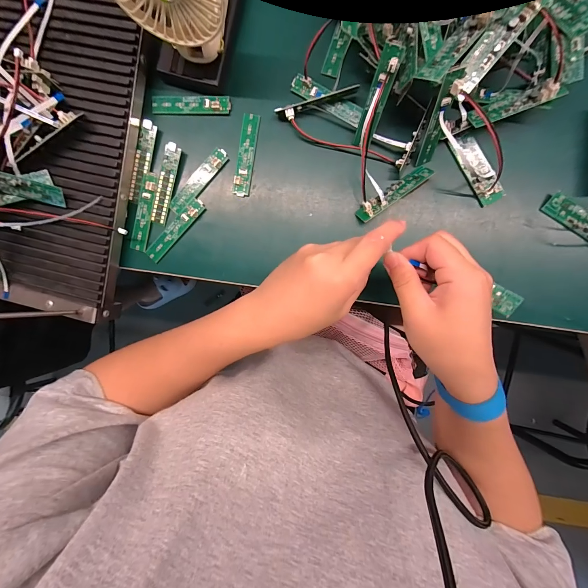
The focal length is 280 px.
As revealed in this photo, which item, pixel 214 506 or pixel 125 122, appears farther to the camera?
pixel 125 122

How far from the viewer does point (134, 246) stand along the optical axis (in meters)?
0.317

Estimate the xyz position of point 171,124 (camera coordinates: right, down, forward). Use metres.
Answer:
(-0.132, -0.183, 0.306)

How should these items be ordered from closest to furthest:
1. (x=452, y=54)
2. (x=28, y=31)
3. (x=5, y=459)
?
(x=5, y=459), (x=452, y=54), (x=28, y=31)

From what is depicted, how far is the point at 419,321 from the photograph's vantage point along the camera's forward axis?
7.74 inches

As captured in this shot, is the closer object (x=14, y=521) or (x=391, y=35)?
(x=14, y=521)

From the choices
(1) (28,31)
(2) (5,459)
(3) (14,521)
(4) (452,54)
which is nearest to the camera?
(3) (14,521)

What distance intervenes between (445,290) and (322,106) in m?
0.228

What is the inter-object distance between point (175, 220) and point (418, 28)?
282 millimetres

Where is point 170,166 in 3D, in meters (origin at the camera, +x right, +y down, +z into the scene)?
(-0.132, -0.136, 0.302)

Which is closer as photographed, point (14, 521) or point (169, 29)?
point (14, 521)

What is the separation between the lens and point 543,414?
3.327ft

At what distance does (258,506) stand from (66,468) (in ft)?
0.420

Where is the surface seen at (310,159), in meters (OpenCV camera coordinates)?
(0.017, -0.143, 0.301)

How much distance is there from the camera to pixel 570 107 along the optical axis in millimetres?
285

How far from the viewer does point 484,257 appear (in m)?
0.299

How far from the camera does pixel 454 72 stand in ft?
0.730

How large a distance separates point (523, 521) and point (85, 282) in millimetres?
468

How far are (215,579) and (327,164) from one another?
0.332m

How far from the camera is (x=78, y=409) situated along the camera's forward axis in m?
0.220

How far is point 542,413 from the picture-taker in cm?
101.7

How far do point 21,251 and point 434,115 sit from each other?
1.410 feet

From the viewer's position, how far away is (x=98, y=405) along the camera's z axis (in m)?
0.235
